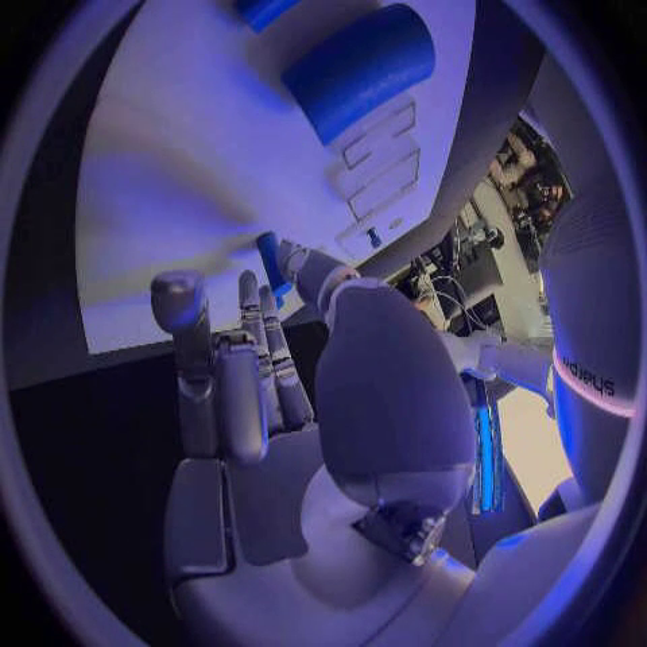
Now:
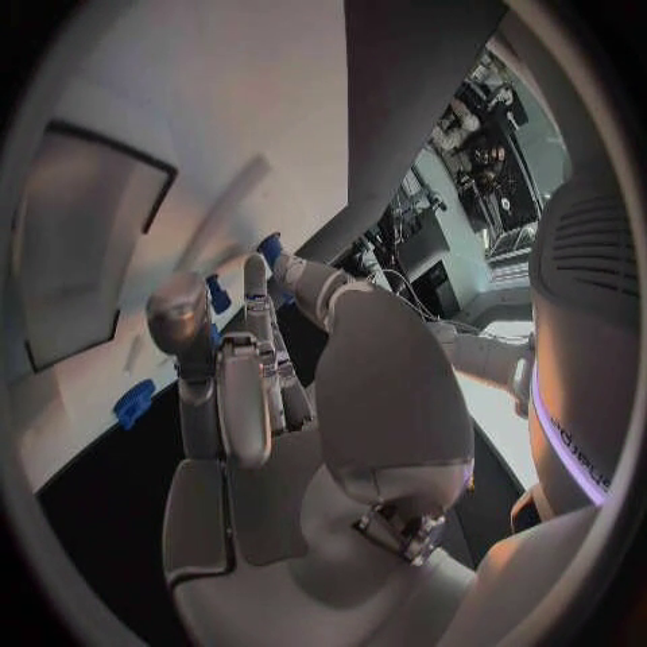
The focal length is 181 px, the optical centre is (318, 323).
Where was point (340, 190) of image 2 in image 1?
[429, 207]
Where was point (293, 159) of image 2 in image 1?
[421, 186]
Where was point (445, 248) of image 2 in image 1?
[499, 283]
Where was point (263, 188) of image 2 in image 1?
[409, 195]
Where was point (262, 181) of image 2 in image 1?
[410, 192]
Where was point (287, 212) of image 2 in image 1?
[407, 211]
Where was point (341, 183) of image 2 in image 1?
[431, 203]
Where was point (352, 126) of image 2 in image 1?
[444, 175]
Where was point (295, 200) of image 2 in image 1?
[413, 206]
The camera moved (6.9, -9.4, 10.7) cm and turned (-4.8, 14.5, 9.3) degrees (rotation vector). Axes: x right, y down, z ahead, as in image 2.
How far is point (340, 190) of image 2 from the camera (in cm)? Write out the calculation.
Match in image 1: (429, 207)
Lens distortion: too large to triangulate
Depth by eye: about 15.9 cm
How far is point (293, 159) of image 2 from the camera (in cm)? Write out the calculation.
Match in image 1: (421, 186)
Lens distortion: too large to triangulate
Depth by eye: about 8.1 cm
